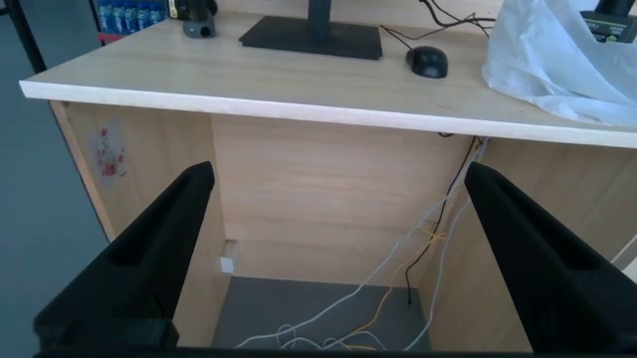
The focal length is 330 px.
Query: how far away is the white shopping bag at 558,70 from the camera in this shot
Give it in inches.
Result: The white shopping bag at 558,70 sits about 14.1 inches away.
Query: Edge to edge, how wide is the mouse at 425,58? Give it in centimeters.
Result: I'd estimate 5.3 centimeters.
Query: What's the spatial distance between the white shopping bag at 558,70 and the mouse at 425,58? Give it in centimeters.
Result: Looks like 15.4 centimeters.
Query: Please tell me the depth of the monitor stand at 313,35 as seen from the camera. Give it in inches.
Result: 21.1 inches from the camera.
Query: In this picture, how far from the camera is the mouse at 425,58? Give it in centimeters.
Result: Maybe 44.1 centimeters.
